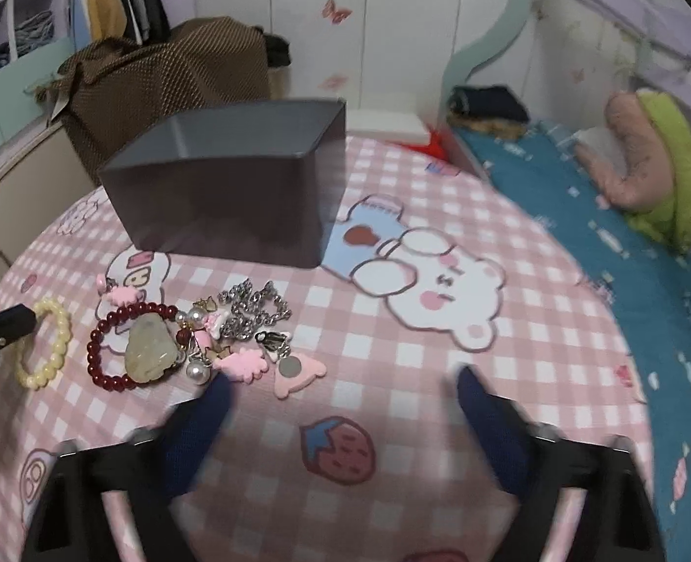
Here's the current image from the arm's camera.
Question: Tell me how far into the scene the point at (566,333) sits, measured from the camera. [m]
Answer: 0.141

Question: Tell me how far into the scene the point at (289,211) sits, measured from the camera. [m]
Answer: 0.140

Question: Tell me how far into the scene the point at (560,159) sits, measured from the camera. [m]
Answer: 1.003

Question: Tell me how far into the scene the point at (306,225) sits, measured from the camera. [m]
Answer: 0.148

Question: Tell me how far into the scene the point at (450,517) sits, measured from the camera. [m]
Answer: 0.086

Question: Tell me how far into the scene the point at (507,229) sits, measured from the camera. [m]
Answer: 0.198

